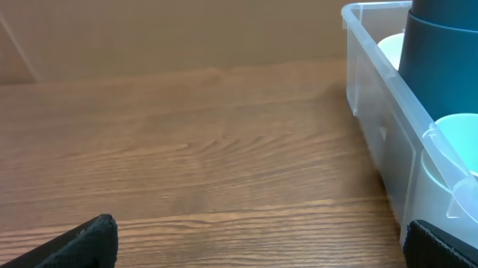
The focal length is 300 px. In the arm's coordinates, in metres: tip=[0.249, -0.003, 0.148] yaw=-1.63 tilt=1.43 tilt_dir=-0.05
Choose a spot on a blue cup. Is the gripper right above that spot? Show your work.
Blue cup: pixel (461, 67)
Where the gripper would land: below the image
Error right in the image ≈ 0.140 m
Error up in the image ≈ 0.137 m
Image right, in the arm's axes = (cos(yaw), sin(yaw)) = (cos(-1.63), sin(-1.63)) = (-0.059, -0.998)
Image up, in the arm's axes = (-sin(yaw), cos(yaw)) = (0.998, -0.059)
Move = error right × image right + error up × image up = 0.140 × (-0.059, -0.998) + 0.137 × (0.998, -0.059) = (0.128, -0.148) m
New position = tip + move = (0.249, -0.003) + (0.128, -0.148) = (0.377, -0.151) m
Distance to move = √(0.128² + (-0.148)²) = 0.196 m
Lined up (within 0.02 m)? 0.196 ≥ 0.02, so no
